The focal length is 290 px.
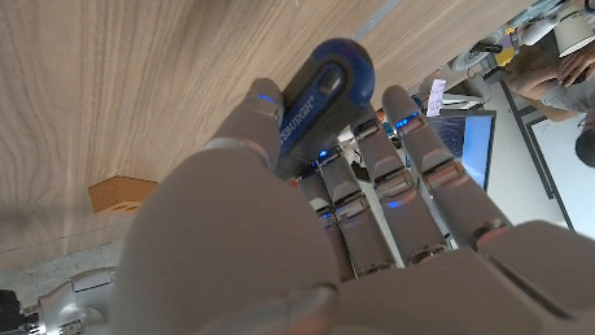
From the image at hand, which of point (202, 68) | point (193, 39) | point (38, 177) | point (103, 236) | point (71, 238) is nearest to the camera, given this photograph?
point (193, 39)

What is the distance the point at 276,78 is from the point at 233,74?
58 mm

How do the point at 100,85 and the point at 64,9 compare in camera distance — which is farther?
the point at 100,85

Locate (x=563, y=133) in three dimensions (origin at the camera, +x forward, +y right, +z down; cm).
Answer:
(151.4, 146.0, -17.1)

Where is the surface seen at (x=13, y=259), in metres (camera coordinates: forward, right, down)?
(0.680, -0.645, 0.195)

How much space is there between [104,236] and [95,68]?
2.312ft

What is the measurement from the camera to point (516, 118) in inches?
65.44

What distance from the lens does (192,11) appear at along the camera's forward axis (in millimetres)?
228

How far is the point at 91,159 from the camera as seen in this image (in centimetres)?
38.1

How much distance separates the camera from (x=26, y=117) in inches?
10.70

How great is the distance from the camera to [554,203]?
1662 millimetres

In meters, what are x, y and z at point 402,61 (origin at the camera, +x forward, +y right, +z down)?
(0.444, 0.161, -0.146)

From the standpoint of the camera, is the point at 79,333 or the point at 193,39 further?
the point at 79,333

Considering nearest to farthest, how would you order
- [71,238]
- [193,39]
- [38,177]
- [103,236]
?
1. [193,39]
2. [38,177]
3. [71,238]
4. [103,236]

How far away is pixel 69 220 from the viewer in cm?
56.4

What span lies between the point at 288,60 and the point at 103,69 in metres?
0.173

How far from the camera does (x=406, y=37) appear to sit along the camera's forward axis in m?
0.376

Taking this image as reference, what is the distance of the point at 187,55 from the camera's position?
269 millimetres

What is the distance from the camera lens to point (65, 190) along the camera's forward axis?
43.6 centimetres

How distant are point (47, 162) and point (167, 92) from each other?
176 millimetres

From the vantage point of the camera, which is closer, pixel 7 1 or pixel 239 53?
pixel 7 1

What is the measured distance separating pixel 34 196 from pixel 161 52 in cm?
32.7

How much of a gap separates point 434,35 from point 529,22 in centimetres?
62.9
